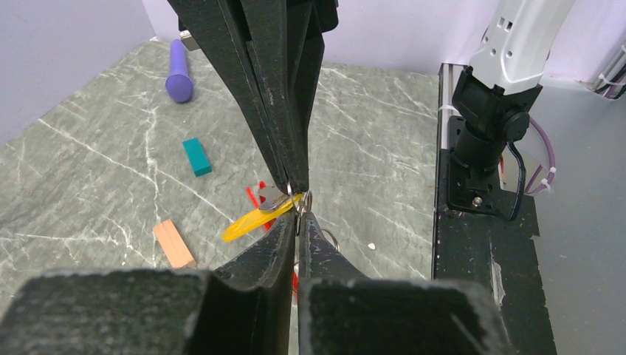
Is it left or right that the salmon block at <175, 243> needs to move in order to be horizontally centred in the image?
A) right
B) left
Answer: A
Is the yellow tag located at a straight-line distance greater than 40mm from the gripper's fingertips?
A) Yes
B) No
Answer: B
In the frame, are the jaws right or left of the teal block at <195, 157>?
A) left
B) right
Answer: B
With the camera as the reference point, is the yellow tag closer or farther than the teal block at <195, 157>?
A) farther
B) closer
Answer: B
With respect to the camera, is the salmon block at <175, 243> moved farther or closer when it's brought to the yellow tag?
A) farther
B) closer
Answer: B
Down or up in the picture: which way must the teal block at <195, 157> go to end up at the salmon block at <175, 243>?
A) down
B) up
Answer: A
